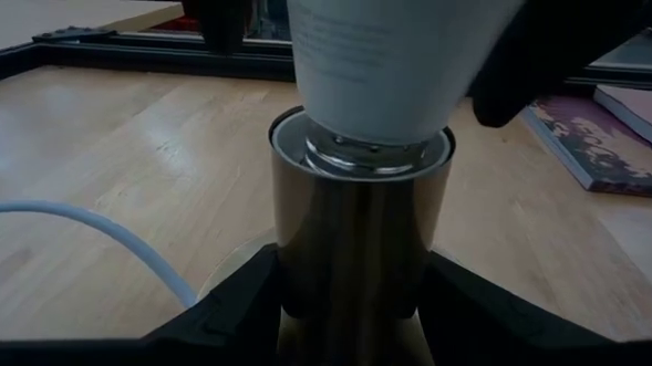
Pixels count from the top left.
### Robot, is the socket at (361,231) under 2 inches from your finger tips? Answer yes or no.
yes

